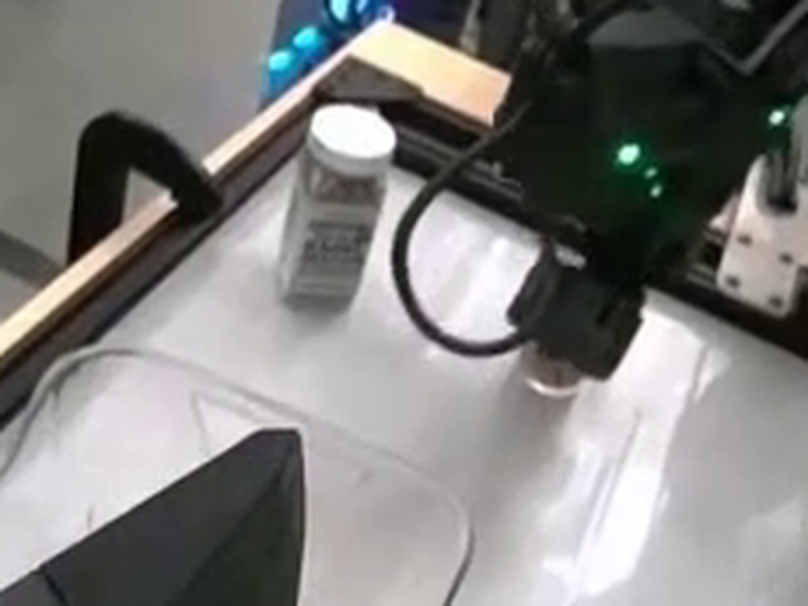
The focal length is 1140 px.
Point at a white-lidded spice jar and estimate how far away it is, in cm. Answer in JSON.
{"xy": [344, 159], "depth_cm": 57.5}
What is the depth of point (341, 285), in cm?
63.4
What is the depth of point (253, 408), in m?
0.57
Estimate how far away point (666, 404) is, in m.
0.66
